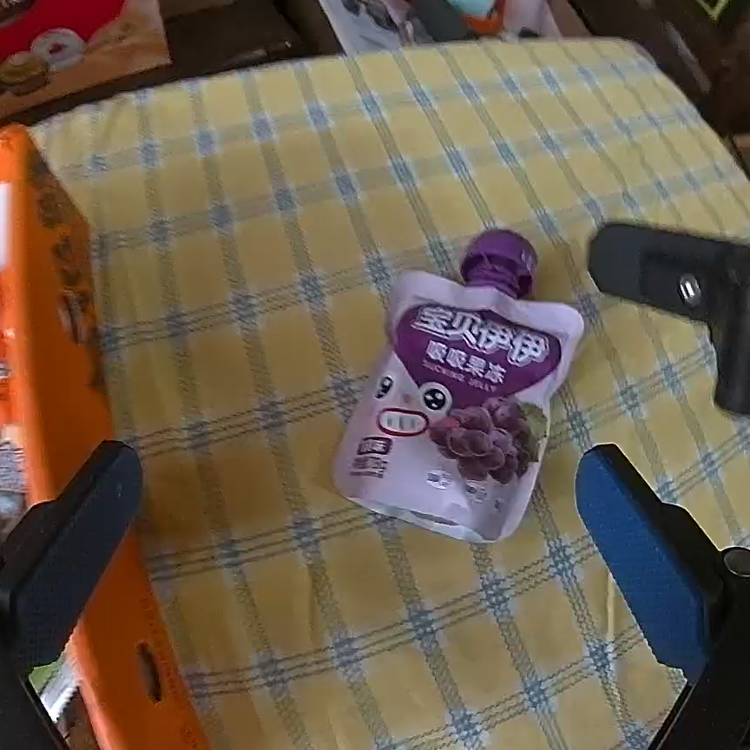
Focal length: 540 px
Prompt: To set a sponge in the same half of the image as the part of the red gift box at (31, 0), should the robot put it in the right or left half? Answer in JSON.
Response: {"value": "left"}

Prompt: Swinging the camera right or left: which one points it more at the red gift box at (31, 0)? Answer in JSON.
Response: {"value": "left"}

